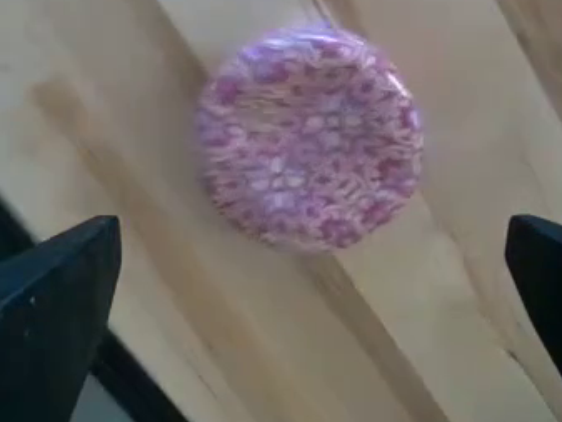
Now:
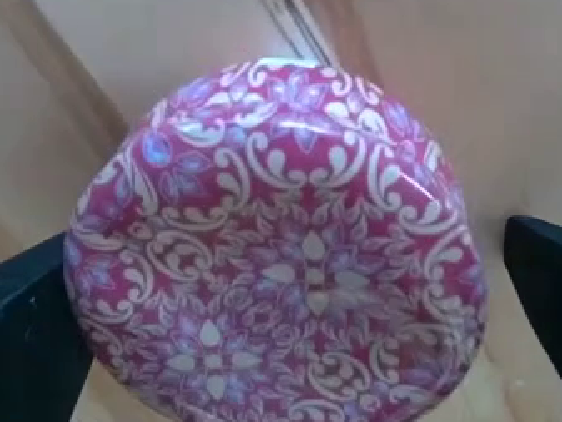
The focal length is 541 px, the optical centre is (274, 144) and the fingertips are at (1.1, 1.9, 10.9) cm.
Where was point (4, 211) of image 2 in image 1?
[121, 145]
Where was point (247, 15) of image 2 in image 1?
[287, 8]
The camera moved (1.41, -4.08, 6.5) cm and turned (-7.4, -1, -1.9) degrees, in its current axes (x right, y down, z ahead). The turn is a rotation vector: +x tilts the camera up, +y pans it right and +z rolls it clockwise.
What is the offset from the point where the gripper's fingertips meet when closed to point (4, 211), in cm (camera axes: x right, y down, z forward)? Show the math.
Match in image 1: (121, 145)
Lens distortion: small
Without the rotation = (121, 145) rotated by (7.4, 1, 1.9) degrees = (131, 70)
Disparity in y = 70 - 211 = -141 px
Pixels from centre = 70 - 144 = -74 px
Depth = (focal length · move down - pixels from centre · move ahead) / disparity = (541 · (-4.08) - (-74) · 6.5) / (-141) = (-2207.28 - (-481)) / (-141) = -1726.28 / (-141) = 12.2 cm
Right of the camera = (x - centre x) · depth / focal length = (4 - 274) · 12.2 / 541 = -6.1 cm
Down from the camera = (y - centre y) · depth / focal length = (211 - 144) · 12.2 / 541 = 1.5 cm
From the fingertips = (right, down, depth) - fingertips = (-6.1, 1.5, 12.2) - (1.1, 1.9, 10.9) = (-7.2, -0.4, 1.3) cm
Would closing now pinch that exact spot? no
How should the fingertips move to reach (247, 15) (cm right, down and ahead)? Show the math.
Match in image 1: (287, 8)
Lens distortion: small
Without the rotation = (287, 8) rotated by (7.4, 1, 1.9) degrees = (303, -69)
Disparity in y = -69 - 15 = -84 px
Pixels from centre = -69 - 144 = -213 px
Depth = (focal length · move down - pixels from centre · move ahead) / disparity = (541 · (-4.08) - (-213) · 6.5) / (-84) = (-2207.28 - (-1384.5)) / (-84) = -822.78 / (-84) = 9.8 cm
Right of the camera = (x - centre x) · depth / focal length = (247 - 274) · 9.8 / 541 = -0.5 cm
Down from the camera = (y - centre y) · depth / focal length = (15 - 144) · 9.8 / 541 = -2.3 cm
From the fingertips = (right, down, depth) - fingertips = (-0.5, -2.3, 9.8) - (1.1, 1.9, 10.9) = (-1.6, -4.2, -1.1) cm
Would closing now pinch that exact spot? no
